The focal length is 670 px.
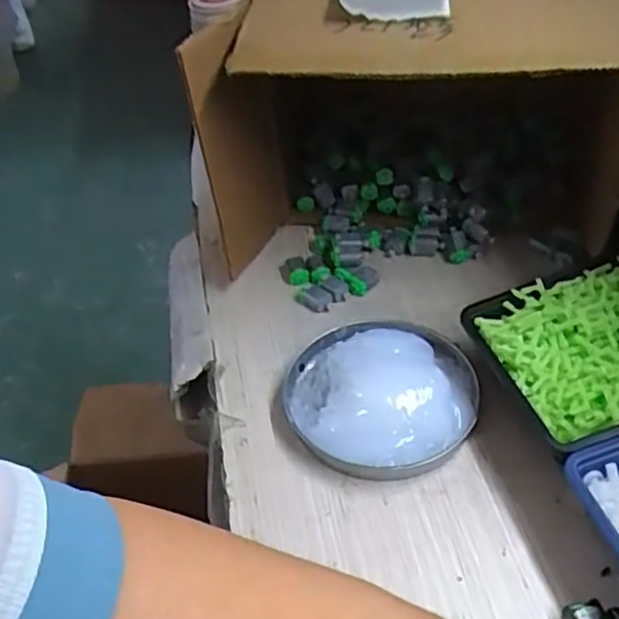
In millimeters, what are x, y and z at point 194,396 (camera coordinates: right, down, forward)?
(-99, 75, 576)

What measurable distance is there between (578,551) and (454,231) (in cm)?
31.4

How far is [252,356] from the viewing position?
581 millimetres

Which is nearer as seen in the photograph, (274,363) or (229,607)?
(229,607)

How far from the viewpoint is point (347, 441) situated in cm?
47.9

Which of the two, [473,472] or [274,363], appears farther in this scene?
[274,363]

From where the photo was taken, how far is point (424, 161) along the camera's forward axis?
27.73 inches

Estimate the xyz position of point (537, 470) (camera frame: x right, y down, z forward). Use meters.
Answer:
(0.155, 0.109, 0.454)

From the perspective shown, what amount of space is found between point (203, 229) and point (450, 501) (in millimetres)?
419

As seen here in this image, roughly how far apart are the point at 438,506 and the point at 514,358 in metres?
0.116

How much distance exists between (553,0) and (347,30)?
0.517 ft

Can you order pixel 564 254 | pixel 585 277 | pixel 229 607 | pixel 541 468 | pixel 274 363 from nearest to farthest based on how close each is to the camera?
pixel 229 607, pixel 541 468, pixel 585 277, pixel 274 363, pixel 564 254

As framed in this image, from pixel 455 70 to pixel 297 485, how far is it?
1.025 ft

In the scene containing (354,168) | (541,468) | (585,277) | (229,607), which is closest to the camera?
(229,607)

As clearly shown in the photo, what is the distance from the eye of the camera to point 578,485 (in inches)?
16.11

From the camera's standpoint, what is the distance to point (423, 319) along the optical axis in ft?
1.997

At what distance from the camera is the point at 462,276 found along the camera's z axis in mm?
632

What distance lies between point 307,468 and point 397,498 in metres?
0.070

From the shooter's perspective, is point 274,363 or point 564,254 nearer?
point 274,363

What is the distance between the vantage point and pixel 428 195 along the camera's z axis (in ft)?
2.109

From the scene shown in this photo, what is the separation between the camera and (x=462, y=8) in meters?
0.500

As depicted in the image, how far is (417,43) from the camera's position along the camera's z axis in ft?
1.619

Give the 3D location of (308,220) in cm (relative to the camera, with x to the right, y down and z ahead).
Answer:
(-0.1, -9.5, 71.3)
